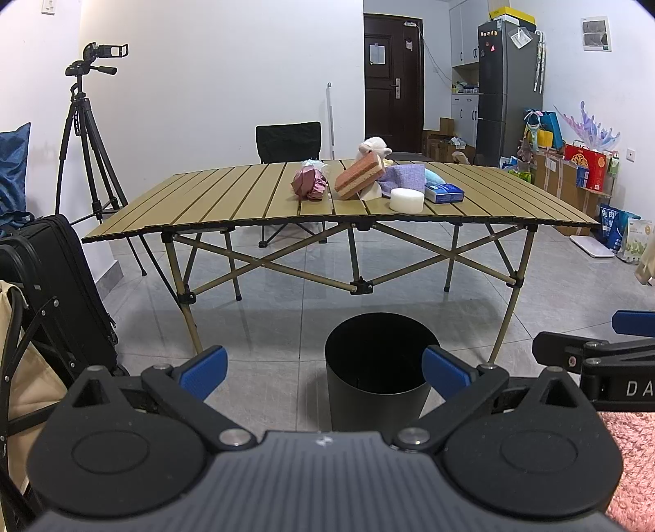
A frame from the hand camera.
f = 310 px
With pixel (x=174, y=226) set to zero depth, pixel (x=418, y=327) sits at 0.088 m.
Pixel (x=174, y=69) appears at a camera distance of 1.635 m.
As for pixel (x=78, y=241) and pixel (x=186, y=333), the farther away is pixel (x=186, y=333).
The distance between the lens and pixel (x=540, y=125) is 2.021 m.
